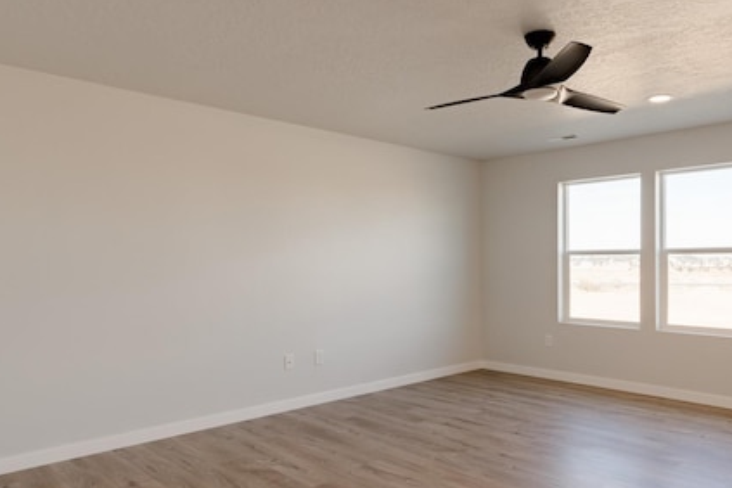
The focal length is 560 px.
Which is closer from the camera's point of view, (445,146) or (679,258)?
(679,258)

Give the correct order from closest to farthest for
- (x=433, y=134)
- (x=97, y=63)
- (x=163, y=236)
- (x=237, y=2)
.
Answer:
(x=237, y=2)
(x=97, y=63)
(x=163, y=236)
(x=433, y=134)

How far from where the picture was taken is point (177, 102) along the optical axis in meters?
4.44

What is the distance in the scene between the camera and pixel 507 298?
20.7 feet

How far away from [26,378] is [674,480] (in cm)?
400

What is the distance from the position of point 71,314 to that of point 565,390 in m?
4.21

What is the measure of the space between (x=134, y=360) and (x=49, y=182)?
1.33 m

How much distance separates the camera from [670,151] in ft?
16.1

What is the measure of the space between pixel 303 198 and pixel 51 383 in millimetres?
2328

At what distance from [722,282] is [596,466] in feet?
7.94

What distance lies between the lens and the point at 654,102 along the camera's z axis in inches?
159

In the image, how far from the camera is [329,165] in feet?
17.4

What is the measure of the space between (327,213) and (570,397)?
283cm

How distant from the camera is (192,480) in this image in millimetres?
3433

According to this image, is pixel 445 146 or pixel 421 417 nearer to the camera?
pixel 421 417

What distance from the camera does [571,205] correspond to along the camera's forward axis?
5.88 metres

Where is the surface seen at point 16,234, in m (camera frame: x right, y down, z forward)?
(-2.16, -0.06, 3.80)

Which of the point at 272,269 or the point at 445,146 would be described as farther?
the point at 445,146

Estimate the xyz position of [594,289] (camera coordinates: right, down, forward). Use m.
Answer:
(2.40, 0.48, 5.60)

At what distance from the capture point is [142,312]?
425 cm

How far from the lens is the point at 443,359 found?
6.20 metres

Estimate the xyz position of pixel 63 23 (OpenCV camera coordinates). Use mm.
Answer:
(-1521, -1125, 3070)

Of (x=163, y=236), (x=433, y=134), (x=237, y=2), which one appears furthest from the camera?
(x=433, y=134)
